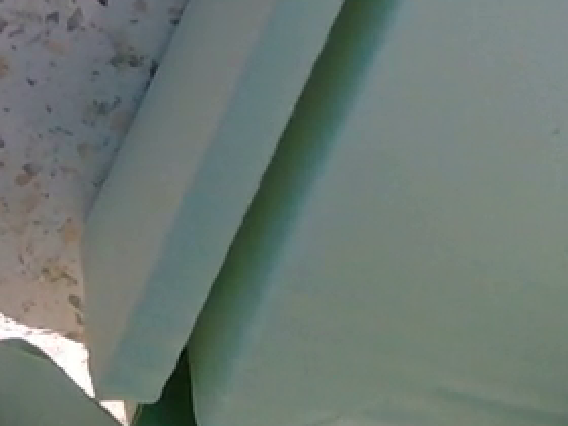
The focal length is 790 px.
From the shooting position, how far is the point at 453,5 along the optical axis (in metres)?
0.079

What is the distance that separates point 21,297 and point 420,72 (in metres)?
0.064

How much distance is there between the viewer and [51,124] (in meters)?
0.102

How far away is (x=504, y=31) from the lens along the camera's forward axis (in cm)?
8.2

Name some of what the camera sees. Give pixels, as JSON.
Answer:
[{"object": "paper box", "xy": [538, 67]}]

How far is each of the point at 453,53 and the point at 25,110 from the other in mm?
55

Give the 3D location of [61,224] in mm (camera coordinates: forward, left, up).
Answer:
(108, 30, -1)

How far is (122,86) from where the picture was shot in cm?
10.4

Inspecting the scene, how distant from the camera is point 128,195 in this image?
0.309 ft

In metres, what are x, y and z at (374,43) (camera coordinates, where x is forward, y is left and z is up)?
(0.078, -0.009, 0.017)

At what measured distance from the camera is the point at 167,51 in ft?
0.338

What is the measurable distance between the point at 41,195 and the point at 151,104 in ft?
0.065

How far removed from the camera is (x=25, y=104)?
100 millimetres

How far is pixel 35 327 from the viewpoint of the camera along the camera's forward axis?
4.42 inches
